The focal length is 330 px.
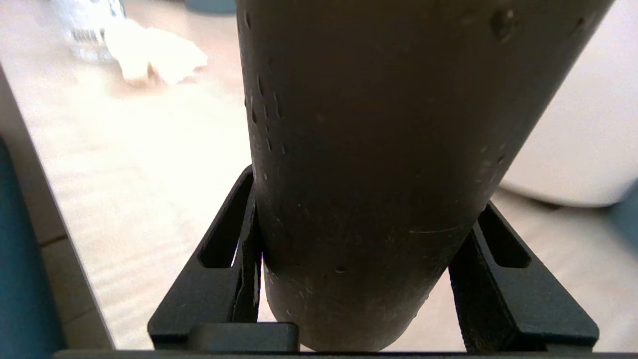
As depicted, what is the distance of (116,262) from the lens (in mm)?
182

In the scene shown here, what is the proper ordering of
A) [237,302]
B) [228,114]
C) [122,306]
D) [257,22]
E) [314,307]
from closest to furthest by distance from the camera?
[257,22]
[237,302]
[314,307]
[122,306]
[228,114]

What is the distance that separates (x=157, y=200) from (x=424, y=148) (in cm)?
21.2

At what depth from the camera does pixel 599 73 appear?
211 mm

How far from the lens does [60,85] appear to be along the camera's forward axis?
12.80 inches

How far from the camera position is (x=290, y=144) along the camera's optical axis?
62 millimetres

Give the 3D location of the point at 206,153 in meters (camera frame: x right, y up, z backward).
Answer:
(-0.095, 0.025, -0.270)

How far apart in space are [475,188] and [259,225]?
58 mm

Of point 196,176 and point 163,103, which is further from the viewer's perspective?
point 163,103

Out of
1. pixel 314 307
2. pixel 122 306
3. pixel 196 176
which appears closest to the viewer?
pixel 314 307

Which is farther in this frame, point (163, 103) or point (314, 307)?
point (163, 103)

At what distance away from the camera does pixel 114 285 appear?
172mm

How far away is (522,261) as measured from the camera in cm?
8.3

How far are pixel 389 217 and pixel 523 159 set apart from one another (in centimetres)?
24.6

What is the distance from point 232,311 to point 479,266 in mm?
60

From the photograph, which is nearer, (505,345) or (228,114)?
(505,345)

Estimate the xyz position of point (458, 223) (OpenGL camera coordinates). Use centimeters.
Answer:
(3.0, -0.9, -7.1)

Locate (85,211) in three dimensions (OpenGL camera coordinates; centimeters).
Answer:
(-15.2, -1.8, -20.8)

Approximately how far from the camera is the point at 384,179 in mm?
59

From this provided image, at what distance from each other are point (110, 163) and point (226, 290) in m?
0.222

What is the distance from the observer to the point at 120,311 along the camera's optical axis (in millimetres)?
162

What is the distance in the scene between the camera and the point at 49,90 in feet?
1.034

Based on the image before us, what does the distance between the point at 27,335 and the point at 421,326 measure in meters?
0.480
